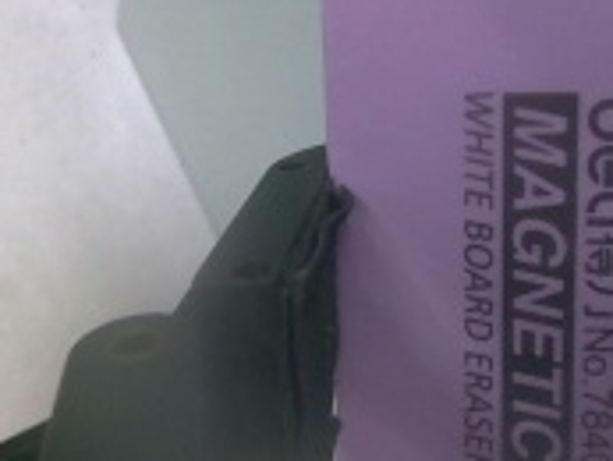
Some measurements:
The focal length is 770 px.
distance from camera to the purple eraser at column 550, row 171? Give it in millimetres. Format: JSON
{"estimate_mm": 82}
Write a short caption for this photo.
Gripper beside a whiteboard eraser
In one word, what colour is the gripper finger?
Black
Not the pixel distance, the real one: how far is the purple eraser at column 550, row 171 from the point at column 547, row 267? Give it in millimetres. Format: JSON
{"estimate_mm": 11}
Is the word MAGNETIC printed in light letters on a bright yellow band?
No, the band is dark.
